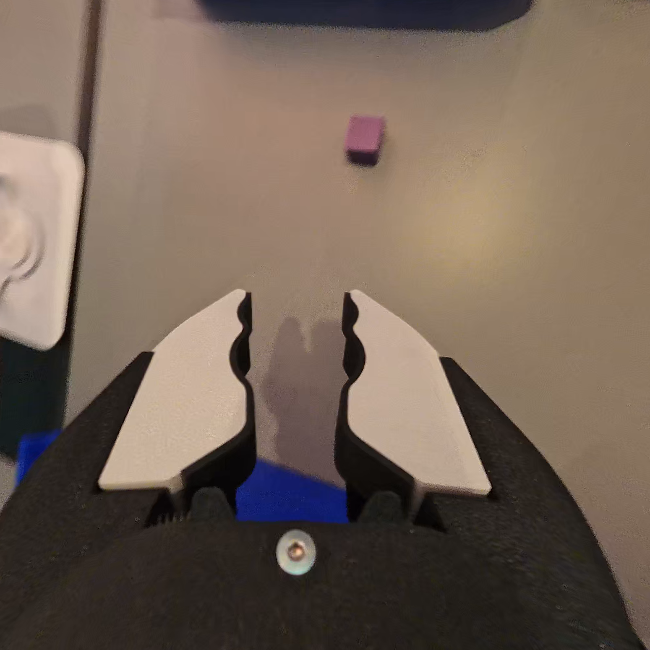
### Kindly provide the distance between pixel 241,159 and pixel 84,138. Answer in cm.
18.4 cm

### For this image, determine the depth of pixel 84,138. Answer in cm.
32.7 cm

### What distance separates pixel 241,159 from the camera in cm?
29.3 cm

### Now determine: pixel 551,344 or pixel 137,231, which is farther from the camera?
pixel 137,231

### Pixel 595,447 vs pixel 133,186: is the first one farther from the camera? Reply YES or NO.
NO

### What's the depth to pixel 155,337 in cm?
33.4 cm

